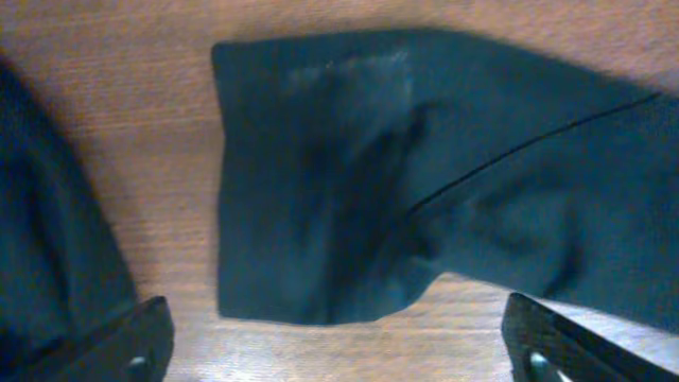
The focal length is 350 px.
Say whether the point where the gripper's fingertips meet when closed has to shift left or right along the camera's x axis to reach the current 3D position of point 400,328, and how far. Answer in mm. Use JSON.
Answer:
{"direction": "right", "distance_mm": 29}

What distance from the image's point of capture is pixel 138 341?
80 mm

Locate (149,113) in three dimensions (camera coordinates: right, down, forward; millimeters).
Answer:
(-93, -38, 167)

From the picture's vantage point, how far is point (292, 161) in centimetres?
15.7

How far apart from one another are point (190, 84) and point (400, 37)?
0.099 meters

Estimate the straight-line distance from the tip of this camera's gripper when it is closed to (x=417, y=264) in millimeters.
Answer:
67

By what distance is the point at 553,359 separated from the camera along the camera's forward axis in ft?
0.243

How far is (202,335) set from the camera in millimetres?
172

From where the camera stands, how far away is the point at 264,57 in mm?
155

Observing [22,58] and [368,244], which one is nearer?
[368,244]

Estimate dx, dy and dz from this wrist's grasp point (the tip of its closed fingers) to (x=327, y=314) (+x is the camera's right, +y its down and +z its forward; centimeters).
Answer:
(-0.5, 2.4, 6.6)

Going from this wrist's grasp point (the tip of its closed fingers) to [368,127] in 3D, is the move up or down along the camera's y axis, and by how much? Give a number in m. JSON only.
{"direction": "up", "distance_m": 0.062}

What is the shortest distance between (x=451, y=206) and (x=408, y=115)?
0.142ft

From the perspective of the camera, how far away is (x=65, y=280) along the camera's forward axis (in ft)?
0.506

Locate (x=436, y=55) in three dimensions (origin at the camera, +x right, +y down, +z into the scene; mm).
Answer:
(41, -57, 145)

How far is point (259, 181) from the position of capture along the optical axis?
0.160 m

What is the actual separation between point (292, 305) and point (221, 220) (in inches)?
2.08

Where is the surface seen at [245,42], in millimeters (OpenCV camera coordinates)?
(-43, -68, 157)

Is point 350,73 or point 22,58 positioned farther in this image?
point 22,58

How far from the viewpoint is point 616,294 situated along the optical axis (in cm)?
14.2

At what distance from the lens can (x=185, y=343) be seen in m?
0.174

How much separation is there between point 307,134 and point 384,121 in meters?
0.035

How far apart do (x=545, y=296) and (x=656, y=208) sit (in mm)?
55

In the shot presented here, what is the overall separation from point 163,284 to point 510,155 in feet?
0.574
